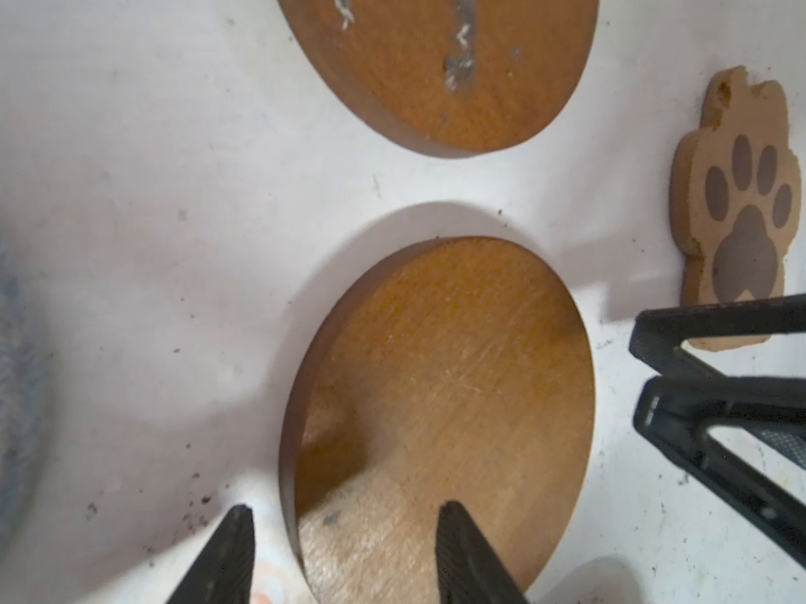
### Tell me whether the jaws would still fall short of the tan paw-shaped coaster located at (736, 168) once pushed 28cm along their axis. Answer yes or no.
No.

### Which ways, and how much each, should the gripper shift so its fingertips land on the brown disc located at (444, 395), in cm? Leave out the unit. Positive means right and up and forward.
[+2.7, +0.9, +3.2]

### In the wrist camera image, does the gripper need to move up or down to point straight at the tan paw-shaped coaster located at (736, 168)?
up

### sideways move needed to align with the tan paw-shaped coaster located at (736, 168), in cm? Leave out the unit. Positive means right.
+17.8

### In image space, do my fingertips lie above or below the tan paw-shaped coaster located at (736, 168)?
Below.

